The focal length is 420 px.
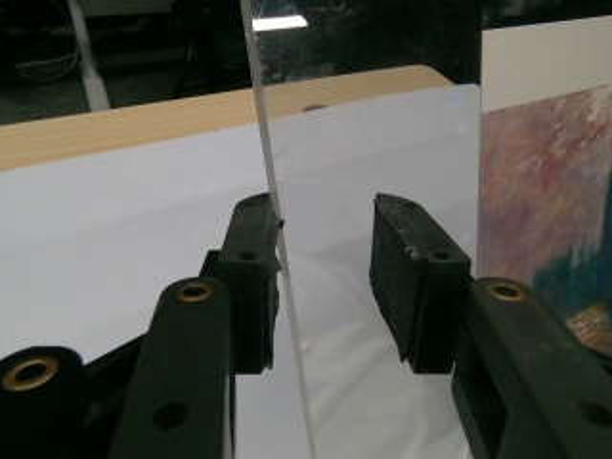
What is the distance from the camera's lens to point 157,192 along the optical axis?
0.369 metres

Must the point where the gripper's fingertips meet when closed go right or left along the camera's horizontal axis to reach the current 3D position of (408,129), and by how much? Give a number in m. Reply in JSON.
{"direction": "right", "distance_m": 0.026}

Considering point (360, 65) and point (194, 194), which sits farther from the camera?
point (194, 194)

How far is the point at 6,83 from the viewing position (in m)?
1.472

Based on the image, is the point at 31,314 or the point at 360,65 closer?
the point at 360,65

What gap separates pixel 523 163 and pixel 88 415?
0.476ft

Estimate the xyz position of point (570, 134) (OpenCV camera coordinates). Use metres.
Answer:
(0.096, -0.034, 0.152)

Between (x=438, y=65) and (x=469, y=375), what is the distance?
7.9 centimetres

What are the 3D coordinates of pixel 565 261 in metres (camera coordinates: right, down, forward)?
(0.106, 0.013, 0.172)

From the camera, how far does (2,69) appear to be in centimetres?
148.3

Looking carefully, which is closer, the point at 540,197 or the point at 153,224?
the point at 540,197

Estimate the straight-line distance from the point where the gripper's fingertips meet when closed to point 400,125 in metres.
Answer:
0.034

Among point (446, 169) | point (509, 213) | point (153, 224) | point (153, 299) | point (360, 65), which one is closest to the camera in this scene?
point (360, 65)

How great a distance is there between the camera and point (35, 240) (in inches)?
12.49

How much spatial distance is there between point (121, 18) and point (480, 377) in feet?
6.158

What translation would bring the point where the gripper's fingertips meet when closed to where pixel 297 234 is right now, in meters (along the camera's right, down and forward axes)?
(-0.005, 0.006, 0.004)

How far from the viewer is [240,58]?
105.5 cm

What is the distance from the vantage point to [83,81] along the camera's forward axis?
155.1 centimetres

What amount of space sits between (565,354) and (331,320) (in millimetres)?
71

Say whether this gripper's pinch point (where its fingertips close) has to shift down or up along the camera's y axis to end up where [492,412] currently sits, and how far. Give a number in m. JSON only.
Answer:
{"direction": "down", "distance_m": 0.037}

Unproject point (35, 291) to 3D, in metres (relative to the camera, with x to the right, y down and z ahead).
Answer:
(-0.192, 0.044, 0.289)

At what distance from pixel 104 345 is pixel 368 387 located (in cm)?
20.7

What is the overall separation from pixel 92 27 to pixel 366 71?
1.843 meters

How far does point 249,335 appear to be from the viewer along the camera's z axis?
0.085 metres

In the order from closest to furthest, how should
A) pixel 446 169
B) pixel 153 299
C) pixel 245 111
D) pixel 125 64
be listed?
pixel 446 169 → pixel 153 299 → pixel 245 111 → pixel 125 64

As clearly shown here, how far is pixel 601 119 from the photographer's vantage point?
0.518 ft

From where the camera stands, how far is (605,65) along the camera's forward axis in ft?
0.482
